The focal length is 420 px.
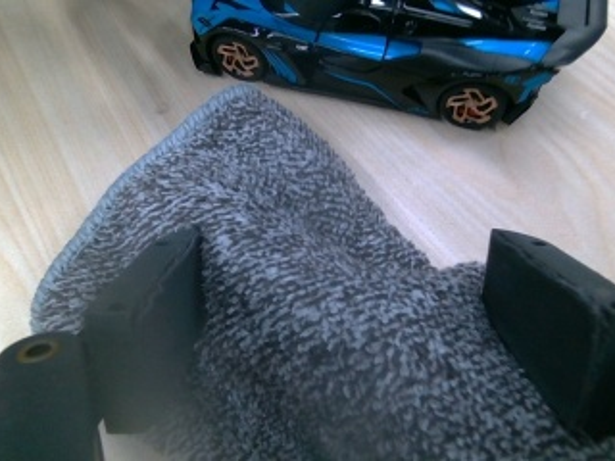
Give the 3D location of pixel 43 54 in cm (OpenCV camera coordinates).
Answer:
(-12.0, -8.0, 18.8)

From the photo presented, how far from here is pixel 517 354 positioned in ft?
0.27

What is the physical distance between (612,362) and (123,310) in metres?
0.08

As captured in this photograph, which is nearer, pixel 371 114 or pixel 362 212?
pixel 362 212

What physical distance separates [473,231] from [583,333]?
0.07 m

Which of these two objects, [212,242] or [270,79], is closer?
[212,242]

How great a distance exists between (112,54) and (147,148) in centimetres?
5.8

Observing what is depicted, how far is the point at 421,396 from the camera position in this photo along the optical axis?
2.99 inches

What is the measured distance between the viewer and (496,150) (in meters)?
0.15

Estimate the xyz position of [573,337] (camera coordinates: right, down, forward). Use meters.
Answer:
(0.045, 0.018, 0.070)

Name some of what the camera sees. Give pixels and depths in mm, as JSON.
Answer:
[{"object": "grey terry cloth", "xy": [304, 317], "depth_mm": 84}]

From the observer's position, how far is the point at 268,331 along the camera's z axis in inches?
3.35

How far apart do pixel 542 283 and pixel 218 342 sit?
0.214 ft

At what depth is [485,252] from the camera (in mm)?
134

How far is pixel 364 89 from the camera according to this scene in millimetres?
154

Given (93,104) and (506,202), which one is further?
(93,104)

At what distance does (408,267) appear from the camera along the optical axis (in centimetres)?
10.5

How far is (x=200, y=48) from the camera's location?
0.536ft
